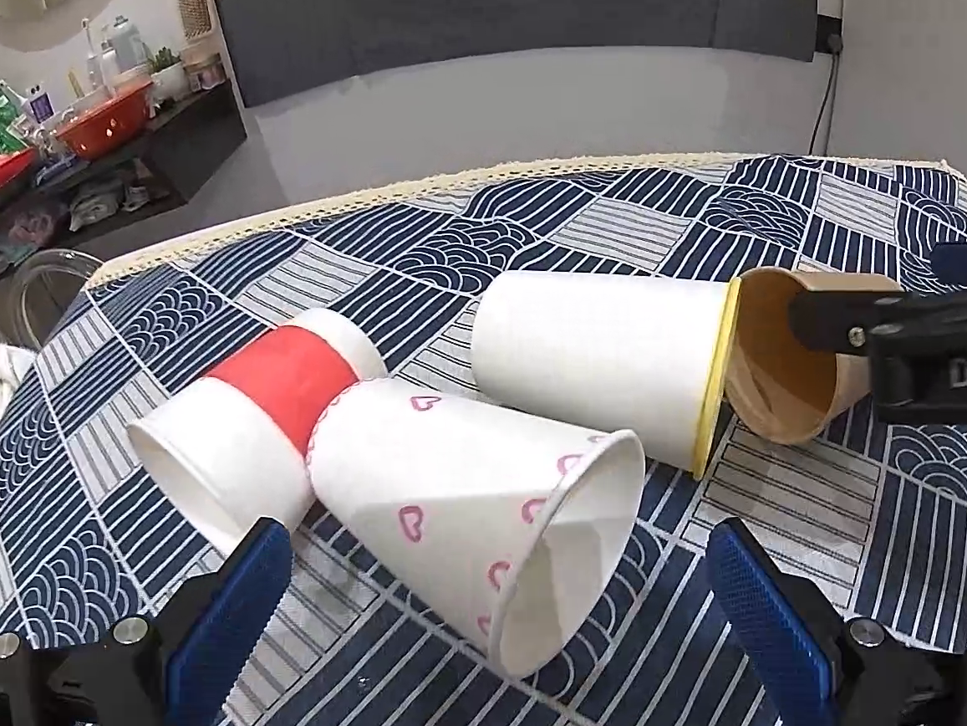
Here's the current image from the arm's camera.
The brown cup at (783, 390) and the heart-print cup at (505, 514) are 14.3cm apart.
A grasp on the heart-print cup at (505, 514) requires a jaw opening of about 5.8cm.
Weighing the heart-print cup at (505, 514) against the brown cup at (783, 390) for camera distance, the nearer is the heart-print cup.
